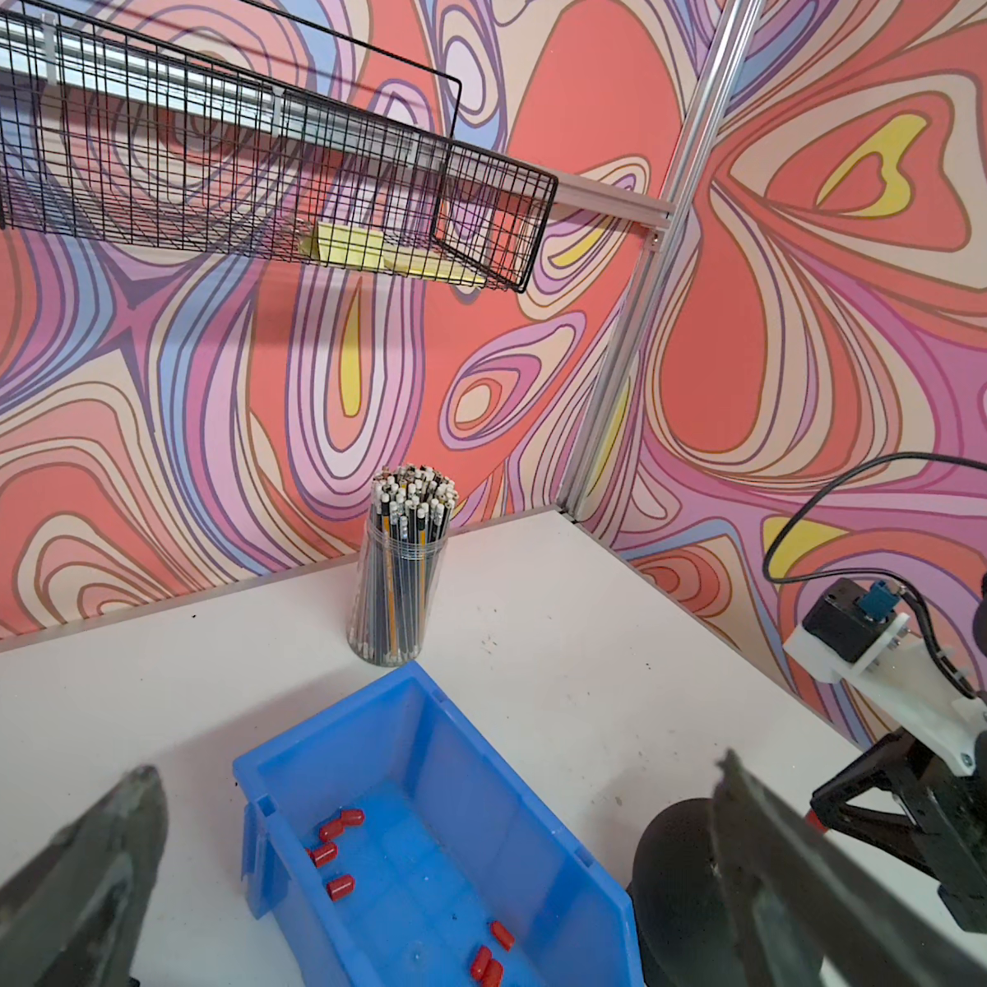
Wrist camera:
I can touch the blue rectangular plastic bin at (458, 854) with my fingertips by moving one inch right, fourteen inches down and eight inches forward.
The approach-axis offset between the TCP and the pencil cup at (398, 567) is fifteen inches.
